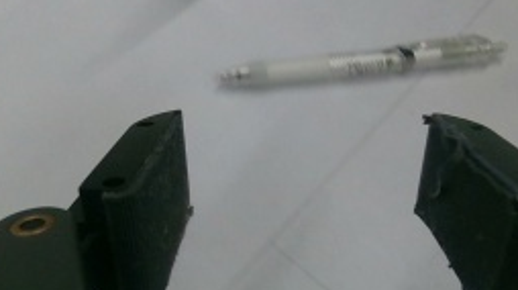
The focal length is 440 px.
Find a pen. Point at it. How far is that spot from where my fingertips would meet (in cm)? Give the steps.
Where the fingertips would meet: at (295, 168), depth ≈ 10.8 cm
Pen: at (468, 50), depth ≈ 22.3 cm
Ahead = object depth - fingertip depth = 22.3 - 10.8 = 11.5 cm
Right of the fingertips ≈ 9.3 cm
Down from the fingertips ≈ -6.5 cm
Distance = √(ahead² + right² + down²) = √(11.5² + 9.3² + (-6.5)²) = 16.2 cm
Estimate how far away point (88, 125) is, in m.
0.20
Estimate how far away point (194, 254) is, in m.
0.17
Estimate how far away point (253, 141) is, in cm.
19.9
